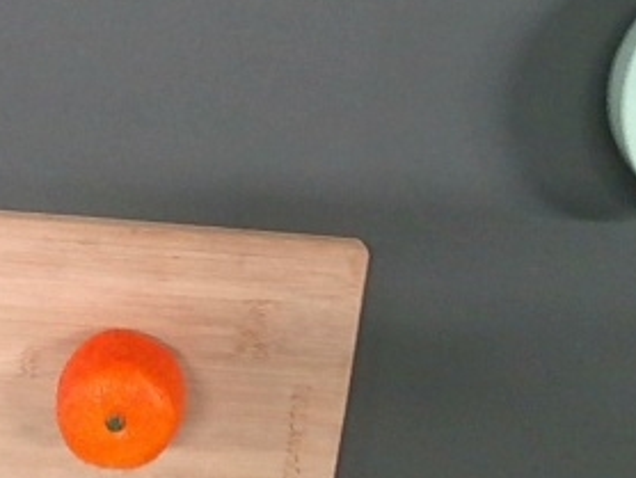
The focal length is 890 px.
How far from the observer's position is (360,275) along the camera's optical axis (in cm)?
49.6

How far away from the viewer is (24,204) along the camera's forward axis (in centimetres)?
46.6

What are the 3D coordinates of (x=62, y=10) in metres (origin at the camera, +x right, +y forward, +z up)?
(-0.131, 0.440, 0.118)

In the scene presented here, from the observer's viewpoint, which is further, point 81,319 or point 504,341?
point 504,341

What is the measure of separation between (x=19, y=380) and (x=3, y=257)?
74mm

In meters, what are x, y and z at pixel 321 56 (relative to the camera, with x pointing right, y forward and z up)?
(0.001, 0.472, 0.097)

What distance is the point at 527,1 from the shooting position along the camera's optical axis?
0.484 metres

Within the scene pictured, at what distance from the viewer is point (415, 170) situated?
1.640ft

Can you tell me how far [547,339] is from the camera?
0.545 meters

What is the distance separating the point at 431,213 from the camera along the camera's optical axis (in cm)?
50.9

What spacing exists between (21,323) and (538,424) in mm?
311

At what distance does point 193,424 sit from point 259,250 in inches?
4.38

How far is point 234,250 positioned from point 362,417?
0.135 metres

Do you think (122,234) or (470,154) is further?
(470,154)

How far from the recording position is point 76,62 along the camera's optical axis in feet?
1.474

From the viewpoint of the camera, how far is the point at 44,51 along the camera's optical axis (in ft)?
1.458

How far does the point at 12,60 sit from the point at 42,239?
0.096 meters

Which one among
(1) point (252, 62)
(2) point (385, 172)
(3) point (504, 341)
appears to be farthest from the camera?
(3) point (504, 341)

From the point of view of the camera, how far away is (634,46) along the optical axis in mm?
455

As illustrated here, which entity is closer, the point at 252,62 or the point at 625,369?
the point at 252,62

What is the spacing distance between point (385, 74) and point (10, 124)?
0.201 m

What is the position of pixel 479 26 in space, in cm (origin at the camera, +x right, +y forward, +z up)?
(8.3, 48.3, 11.2)

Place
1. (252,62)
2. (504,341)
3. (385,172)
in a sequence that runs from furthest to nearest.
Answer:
(504,341)
(385,172)
(252,62)
